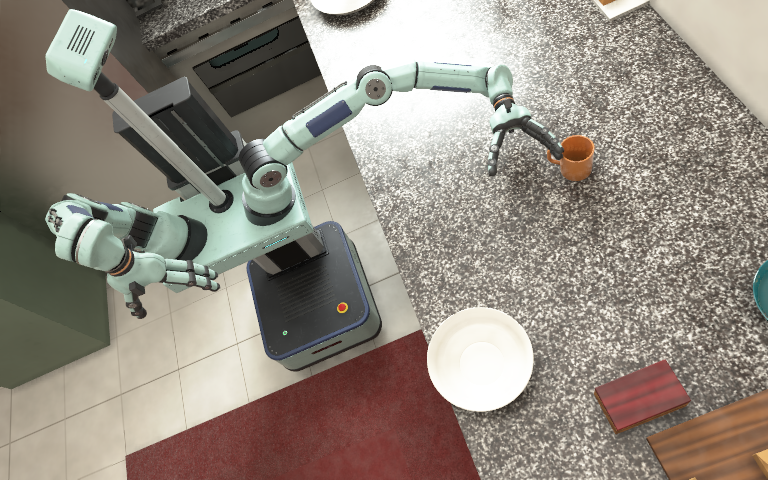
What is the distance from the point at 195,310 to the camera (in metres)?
2.907

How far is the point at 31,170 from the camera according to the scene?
7.854 feet

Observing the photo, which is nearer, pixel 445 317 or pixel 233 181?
pixel 445 317

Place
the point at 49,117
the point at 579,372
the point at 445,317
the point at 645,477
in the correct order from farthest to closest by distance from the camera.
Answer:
the point at 49,117
the point at 445,317
the point at 579,372
the point at 645,477

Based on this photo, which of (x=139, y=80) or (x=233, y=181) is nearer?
(x=233, y=181)

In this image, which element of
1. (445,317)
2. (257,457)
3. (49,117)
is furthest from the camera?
(257,457)

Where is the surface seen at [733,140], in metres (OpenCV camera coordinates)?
(0.946, -0.269, 1.538)

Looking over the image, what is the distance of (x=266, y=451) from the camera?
96.36 inches

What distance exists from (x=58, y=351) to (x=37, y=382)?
293 millimetres

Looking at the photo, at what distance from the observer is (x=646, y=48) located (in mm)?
1750

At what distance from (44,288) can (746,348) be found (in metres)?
2.773

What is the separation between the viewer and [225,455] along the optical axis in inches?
98.03

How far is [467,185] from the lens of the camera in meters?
1.704

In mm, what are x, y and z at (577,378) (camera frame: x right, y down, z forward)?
(468, 335, 1374)

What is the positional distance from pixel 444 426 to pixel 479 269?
3.229 ft

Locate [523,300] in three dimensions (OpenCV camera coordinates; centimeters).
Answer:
(36.8, 15.9, 149.8)

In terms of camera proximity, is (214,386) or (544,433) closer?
(544,433)

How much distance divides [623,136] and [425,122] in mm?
602

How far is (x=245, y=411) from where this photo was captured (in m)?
2.558

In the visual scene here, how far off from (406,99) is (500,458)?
3.825 ft

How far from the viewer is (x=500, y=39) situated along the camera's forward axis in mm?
1929

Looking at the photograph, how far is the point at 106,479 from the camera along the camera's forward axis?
8.590 feet

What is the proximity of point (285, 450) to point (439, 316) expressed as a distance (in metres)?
1.259
